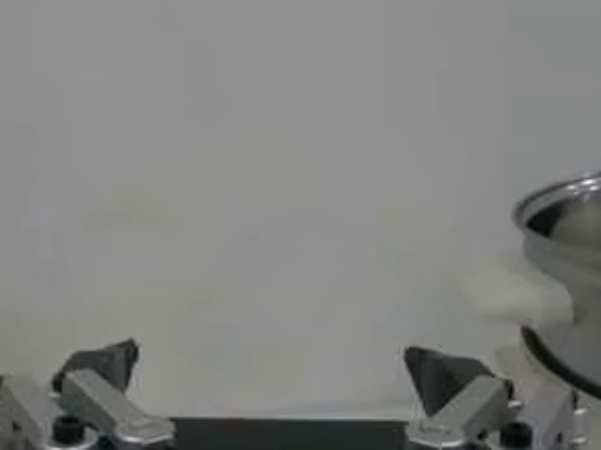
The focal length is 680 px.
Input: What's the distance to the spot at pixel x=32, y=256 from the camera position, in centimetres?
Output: It's about 67.5cm away.
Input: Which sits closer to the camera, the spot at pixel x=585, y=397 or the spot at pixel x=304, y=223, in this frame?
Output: The spot at pixel x=585, y=397 is in front.
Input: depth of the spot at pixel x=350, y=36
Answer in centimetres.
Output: Approximately 60.1cm.
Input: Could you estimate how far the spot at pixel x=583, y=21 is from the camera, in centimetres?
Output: The spot at pixel x=583, y=21 sits about 58.5cm away.
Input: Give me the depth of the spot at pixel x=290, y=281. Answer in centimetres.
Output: That's 65.8cm.
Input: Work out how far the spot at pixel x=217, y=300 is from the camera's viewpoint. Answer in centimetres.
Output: Looks like 66.9cm.
